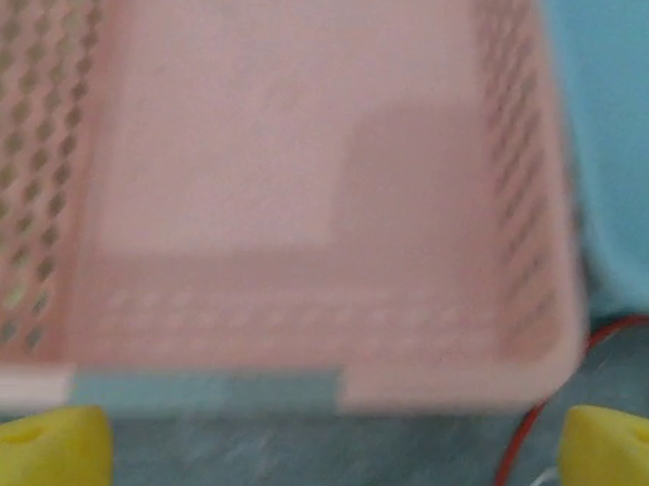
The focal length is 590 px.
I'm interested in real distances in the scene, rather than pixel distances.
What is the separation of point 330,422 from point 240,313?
59 millimetres

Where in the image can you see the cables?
[502,485]

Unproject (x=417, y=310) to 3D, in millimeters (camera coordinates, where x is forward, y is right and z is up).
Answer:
(243, 38, -28)

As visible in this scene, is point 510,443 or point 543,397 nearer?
point 543,397

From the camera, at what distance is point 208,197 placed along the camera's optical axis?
27.5 centimetres

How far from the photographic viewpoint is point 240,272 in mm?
261

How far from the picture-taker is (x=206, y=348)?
254 mm

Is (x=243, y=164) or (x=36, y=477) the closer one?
(x=36, y=477)

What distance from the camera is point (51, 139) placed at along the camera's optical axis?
0.863 feet

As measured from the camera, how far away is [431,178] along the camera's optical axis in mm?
259

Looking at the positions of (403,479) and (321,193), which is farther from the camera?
(321,193)

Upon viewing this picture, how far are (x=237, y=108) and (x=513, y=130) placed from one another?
142 millimetres

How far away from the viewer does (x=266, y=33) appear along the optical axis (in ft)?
0.981

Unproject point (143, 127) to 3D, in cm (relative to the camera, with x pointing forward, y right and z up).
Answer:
(29.3, -9.1, 5.9)

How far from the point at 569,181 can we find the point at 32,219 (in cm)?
21.5

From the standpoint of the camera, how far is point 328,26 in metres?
0.294

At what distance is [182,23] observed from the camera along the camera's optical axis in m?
0.310

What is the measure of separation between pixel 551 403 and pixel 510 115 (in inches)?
4.38
